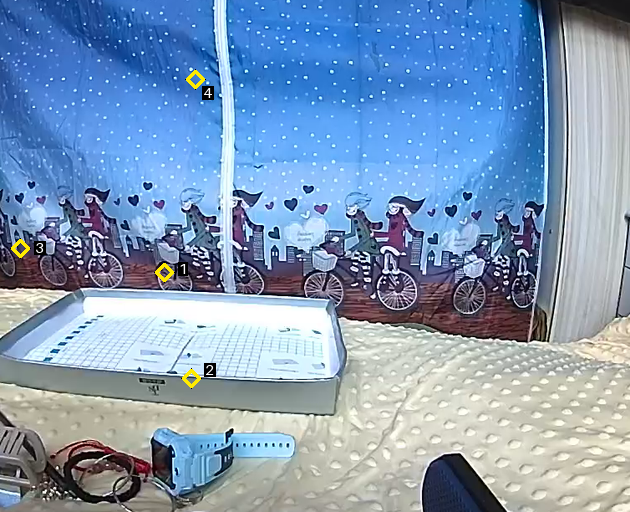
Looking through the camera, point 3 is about 50.6 inches away.
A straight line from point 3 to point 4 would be 27.2 inches long.
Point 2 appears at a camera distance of 16.8 inches.
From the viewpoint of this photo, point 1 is 48.7 inches away.
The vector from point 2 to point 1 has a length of 33.7 inches.
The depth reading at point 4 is 45.5 inches.
